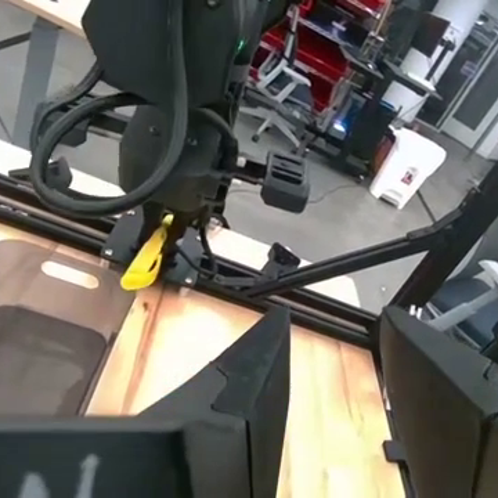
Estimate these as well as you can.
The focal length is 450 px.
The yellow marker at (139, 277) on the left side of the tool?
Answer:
Yep.
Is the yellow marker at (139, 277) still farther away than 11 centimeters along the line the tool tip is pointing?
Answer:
Yep.
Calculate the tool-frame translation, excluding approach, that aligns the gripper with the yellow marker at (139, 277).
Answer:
11.2 centimeters to the left; 5.7 centimeters down.
